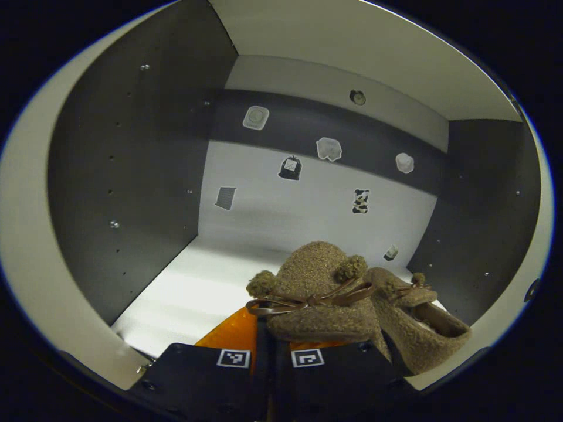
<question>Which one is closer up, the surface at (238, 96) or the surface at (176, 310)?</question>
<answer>the surface at (176, 310)</answer>
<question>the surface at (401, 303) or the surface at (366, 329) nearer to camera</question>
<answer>the surface at (366, 329)</answer>
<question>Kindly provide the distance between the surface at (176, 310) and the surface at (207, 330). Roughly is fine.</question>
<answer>5 centimeters</answer>
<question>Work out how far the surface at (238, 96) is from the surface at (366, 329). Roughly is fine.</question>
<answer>40 centimeters</answer>
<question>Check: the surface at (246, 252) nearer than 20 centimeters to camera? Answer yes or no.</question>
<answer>no</answer>
